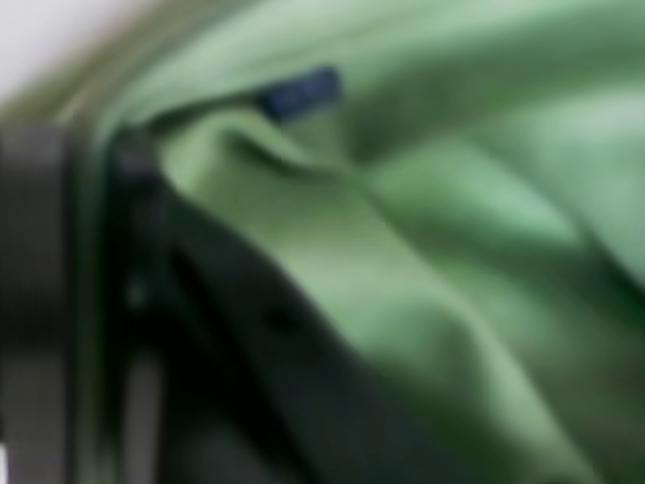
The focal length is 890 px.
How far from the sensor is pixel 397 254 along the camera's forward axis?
0.195 metres

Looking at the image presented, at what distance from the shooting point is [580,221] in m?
0.210

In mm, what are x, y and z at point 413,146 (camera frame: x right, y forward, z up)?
(17, 198, 20)

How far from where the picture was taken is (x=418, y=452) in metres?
0.073

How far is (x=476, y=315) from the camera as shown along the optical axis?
0.203 m

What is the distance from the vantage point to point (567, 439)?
0.677ft

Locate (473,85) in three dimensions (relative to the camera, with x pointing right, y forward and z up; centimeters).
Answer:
(2.9, 19.9, 3.2)

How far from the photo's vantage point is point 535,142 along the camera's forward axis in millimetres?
203

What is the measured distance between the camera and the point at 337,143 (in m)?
0.190

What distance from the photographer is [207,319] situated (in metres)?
0.088

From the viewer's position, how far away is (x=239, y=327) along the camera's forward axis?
8.4 centimetres

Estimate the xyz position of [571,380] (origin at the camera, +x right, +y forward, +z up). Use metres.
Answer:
(0.050, 0.210, -0.029)
